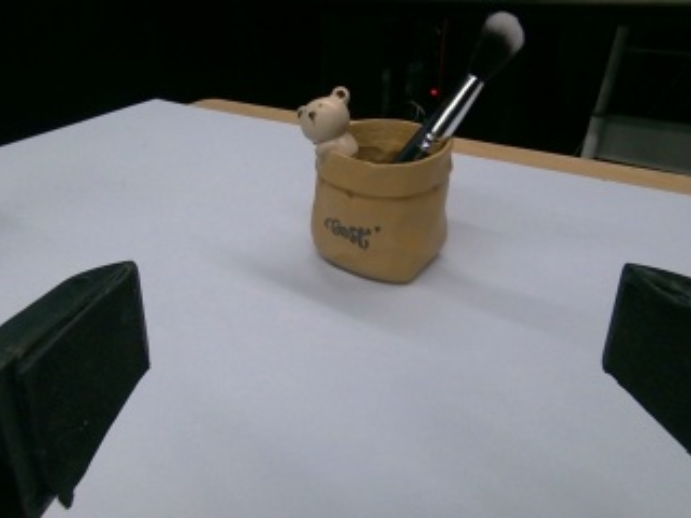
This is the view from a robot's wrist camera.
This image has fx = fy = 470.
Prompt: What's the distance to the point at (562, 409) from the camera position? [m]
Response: 0.206 meters.

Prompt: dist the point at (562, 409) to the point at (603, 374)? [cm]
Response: 3.2 centimeters.

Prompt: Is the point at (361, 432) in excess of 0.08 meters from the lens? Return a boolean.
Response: True

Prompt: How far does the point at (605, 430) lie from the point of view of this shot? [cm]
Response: 19.6 centimeters.

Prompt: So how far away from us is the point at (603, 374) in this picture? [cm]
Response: 22.1 centimeters.

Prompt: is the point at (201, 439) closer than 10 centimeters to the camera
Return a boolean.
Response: False

